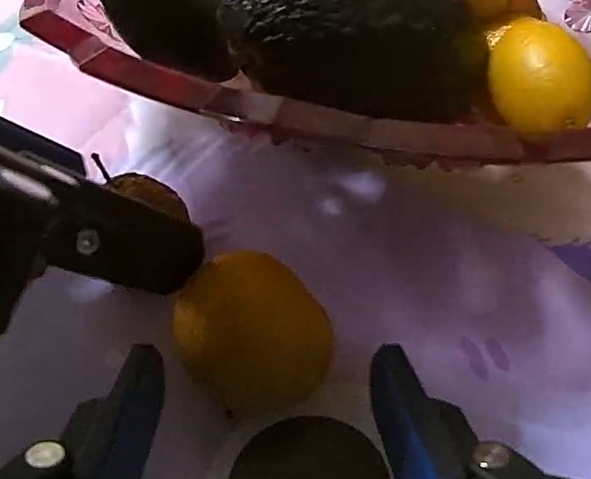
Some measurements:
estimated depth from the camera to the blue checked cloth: Can't see any blue checked cloth
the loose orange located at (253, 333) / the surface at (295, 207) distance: 74 mm
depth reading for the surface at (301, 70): 113 mm
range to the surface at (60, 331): 139 mm
